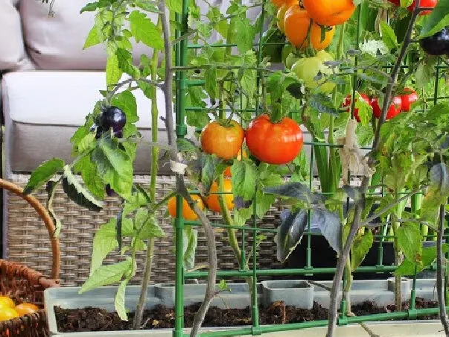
Operator: What gripper opening do I need for the orange tomato near <223, 139>? (in metres)
Robot: 0.05
Operator: the ripe red tomato near <274, 139>, width
(in metres)
Robot: 0.07
Operator: Can you tell how far the unripe green tomato near <313, 71> is from the camera? (in metres)
Robot: 1.50
